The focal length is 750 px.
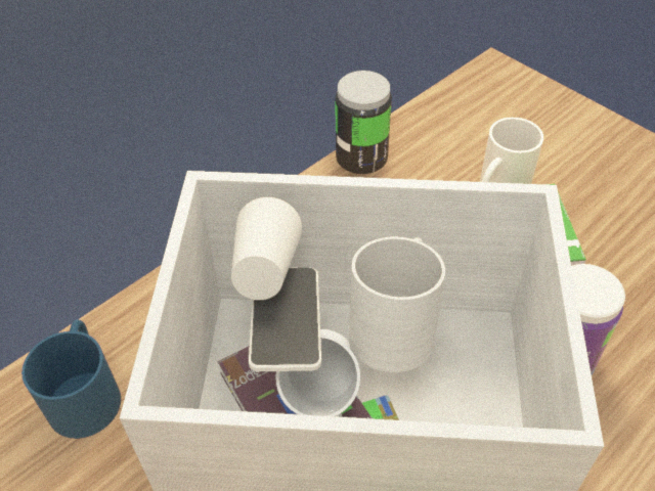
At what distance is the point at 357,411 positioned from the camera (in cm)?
84.1

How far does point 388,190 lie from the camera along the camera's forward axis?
2.654 feet

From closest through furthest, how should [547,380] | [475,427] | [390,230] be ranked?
[475,427]
[547,380]
[390,230]

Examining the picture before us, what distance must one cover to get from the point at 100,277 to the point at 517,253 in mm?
1577

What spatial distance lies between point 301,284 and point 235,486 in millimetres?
211

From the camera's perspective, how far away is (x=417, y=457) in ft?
2.126

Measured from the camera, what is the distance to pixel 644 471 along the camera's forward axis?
823 mm

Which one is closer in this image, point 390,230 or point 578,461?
point 578,461

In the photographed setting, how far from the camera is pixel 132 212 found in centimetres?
234.7

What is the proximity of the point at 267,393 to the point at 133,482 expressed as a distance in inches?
6.85

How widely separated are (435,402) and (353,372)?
0.360 feet

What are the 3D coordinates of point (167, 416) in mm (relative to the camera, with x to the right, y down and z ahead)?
(-135, 144, 631)

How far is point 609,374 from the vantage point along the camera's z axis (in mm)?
902

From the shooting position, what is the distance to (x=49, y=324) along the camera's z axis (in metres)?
2.073

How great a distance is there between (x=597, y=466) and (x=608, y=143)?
547 millimetres

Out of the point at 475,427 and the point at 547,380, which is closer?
the point at 475,427

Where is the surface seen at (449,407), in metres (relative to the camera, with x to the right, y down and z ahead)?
(0.142, 0.189, 0.873)

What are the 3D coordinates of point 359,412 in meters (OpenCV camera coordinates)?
(0.036, 0.187, 0.840)

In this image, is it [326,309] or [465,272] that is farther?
[326,309]

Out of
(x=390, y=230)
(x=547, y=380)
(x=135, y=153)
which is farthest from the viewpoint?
(x=135, y=153)

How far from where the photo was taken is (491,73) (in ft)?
4.234

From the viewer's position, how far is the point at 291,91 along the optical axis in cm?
272.8

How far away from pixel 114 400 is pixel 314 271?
282 mm
